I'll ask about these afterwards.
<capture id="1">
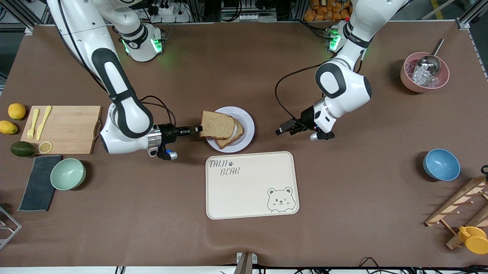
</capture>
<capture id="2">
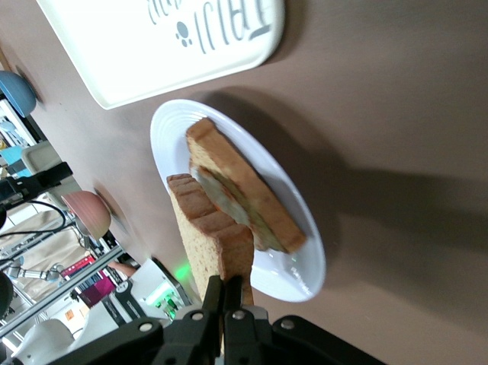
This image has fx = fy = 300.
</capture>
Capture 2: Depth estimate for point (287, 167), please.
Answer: ~23.4 centimeters
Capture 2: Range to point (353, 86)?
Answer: ~16.0 centimeters
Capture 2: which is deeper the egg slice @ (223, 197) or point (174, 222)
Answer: point (174, 222)
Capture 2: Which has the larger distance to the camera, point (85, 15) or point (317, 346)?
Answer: point (85, 15)
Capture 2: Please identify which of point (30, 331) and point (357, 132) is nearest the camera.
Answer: point (357, 132)
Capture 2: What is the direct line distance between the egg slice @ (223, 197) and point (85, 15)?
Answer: ~27.7 centimeters
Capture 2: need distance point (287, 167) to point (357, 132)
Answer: ~7.1 centimeters
